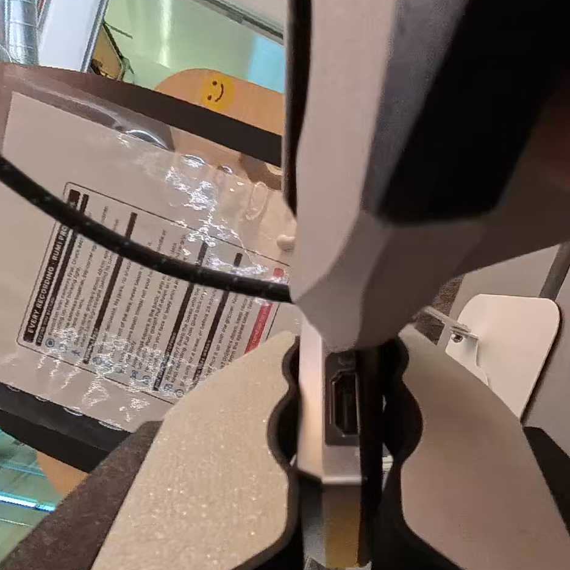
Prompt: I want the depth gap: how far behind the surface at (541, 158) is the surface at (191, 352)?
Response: approximately 12.5 in

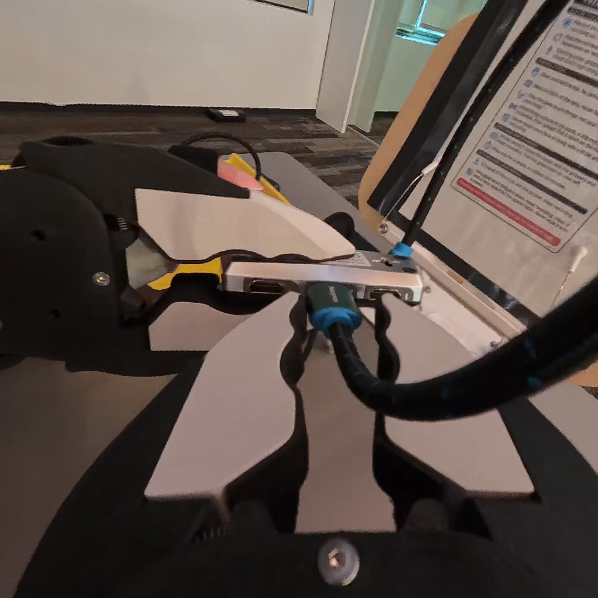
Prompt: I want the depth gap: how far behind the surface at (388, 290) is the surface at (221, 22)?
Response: approximately 99.3 in

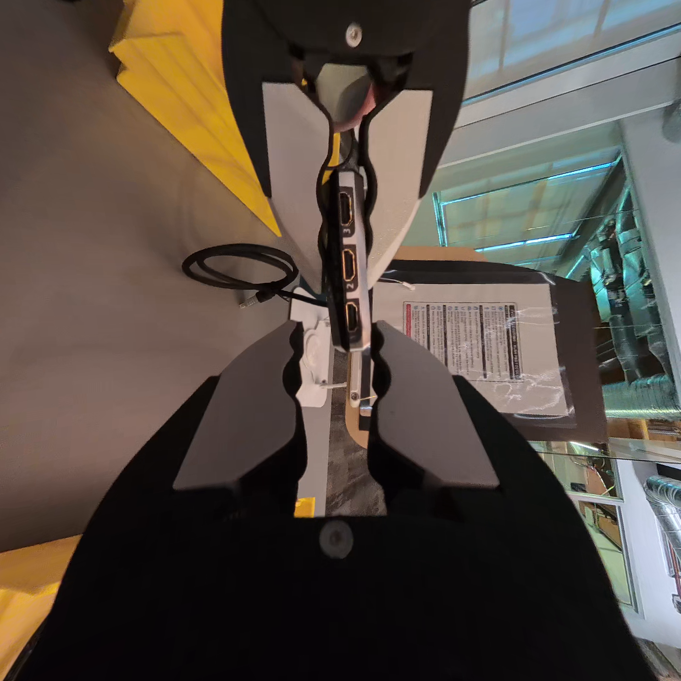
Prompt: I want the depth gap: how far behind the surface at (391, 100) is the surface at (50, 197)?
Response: approximately 4.3 in

